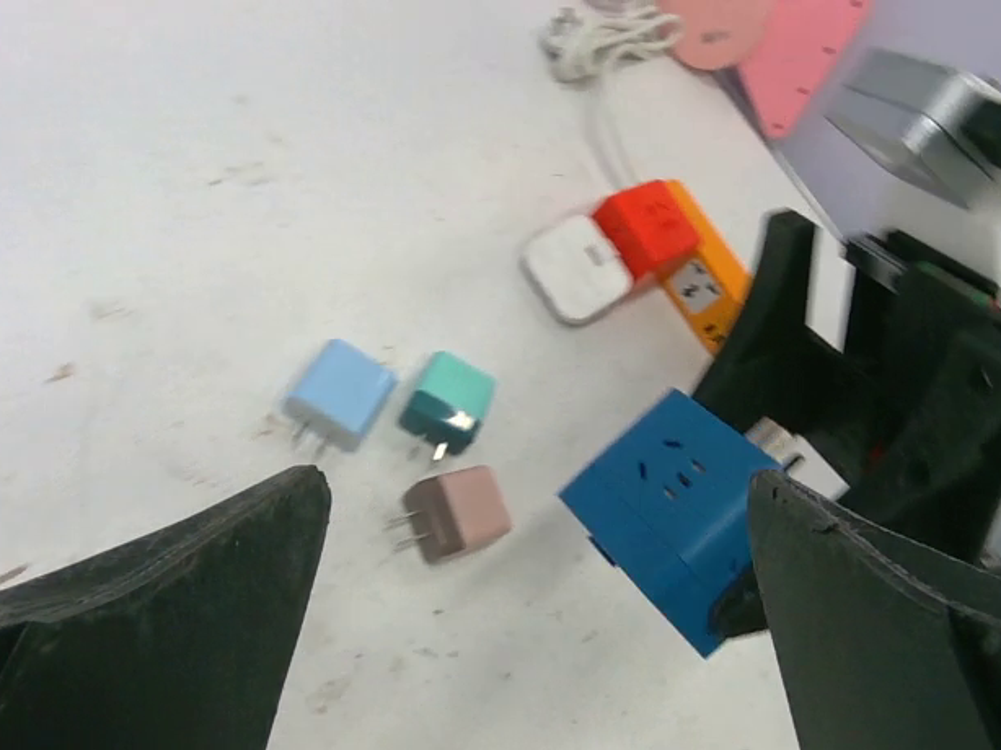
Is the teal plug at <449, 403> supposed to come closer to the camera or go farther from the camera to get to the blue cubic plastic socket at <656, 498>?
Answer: closer
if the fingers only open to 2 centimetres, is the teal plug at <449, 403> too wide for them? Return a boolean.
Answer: true
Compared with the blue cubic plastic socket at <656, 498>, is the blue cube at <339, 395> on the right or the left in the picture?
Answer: left
